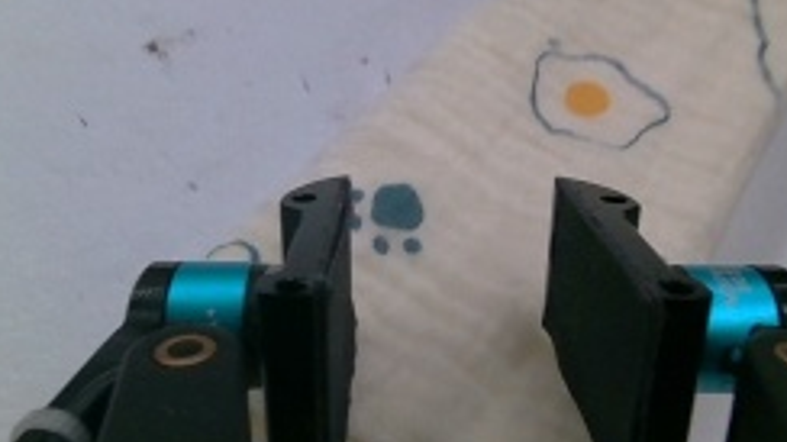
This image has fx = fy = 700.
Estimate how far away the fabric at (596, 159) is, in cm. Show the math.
Physical span ≈ 7.0 cm
Opposite edges: (420, 69), (722, 224)
Apparent span = √((722 − 420)² + (224 − 69)²) = 339 px
Depth = focal length × physical span ÷ apparent span = 700 × 7.0 ÷ 339 = 14.5 cm
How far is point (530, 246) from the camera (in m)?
0.121
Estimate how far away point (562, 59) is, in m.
0.159
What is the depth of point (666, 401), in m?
0.073
